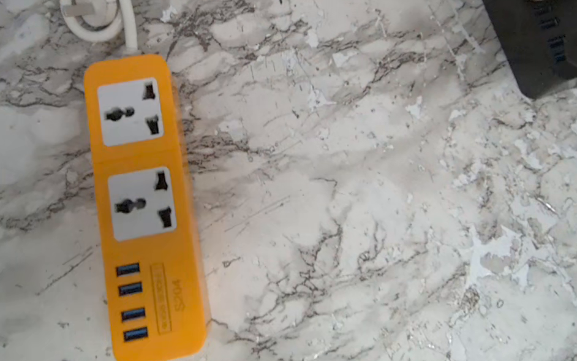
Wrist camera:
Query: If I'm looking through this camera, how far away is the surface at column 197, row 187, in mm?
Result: 262mm.
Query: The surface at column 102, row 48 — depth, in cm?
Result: 26.8cm.
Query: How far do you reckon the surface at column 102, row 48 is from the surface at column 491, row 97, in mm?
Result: 269mm.
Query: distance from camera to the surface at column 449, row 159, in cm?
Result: 28.2cm.
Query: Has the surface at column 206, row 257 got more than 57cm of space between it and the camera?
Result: No.
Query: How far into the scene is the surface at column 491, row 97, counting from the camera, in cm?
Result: 29.2cm.
